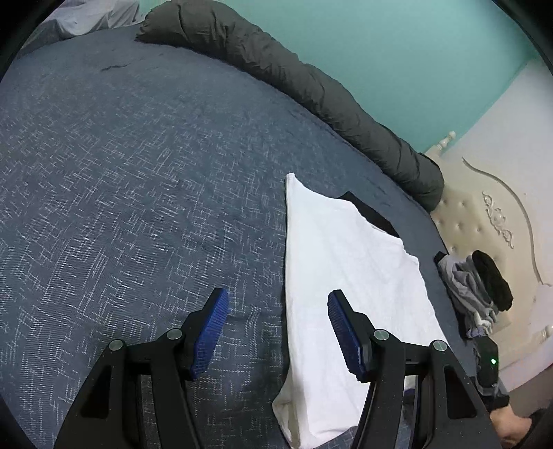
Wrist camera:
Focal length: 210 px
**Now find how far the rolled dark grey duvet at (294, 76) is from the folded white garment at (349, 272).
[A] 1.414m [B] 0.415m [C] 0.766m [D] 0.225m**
C

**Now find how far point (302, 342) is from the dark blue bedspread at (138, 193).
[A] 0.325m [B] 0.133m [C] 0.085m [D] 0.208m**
D

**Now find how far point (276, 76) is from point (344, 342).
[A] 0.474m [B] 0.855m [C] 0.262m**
B

